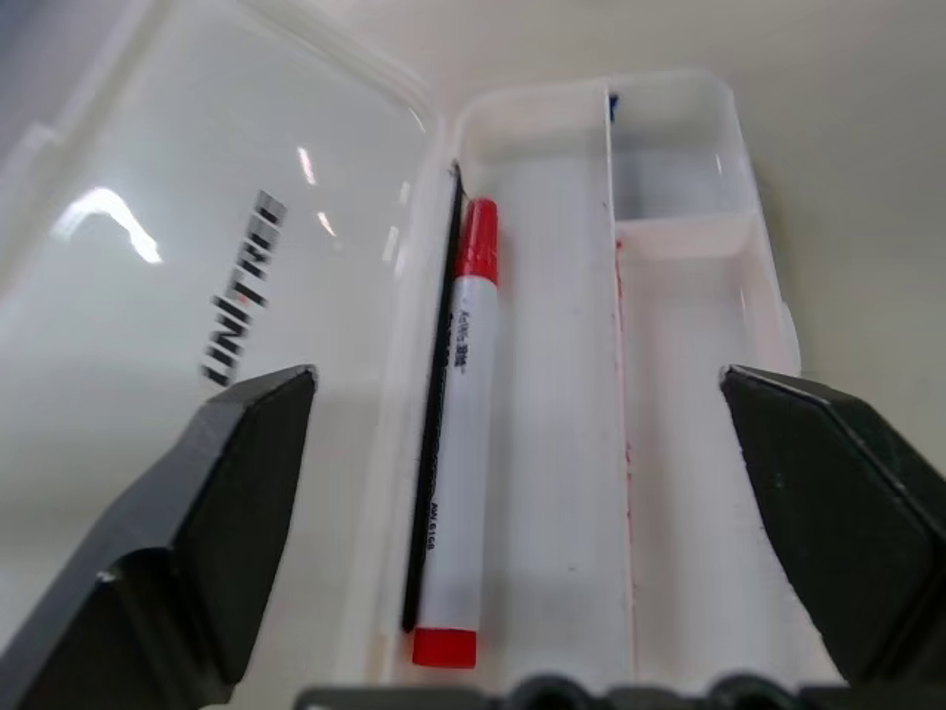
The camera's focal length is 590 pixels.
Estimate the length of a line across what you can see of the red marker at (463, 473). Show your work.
True size ≈ 12.5 cm
Opposite edges: (443, 666), (493, 201)
Size in pixels = √((493 - 443)² + (666 - 201)²) = 468 px
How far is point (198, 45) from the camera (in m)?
0.149
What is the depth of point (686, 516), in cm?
13.2
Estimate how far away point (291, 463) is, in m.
0.090
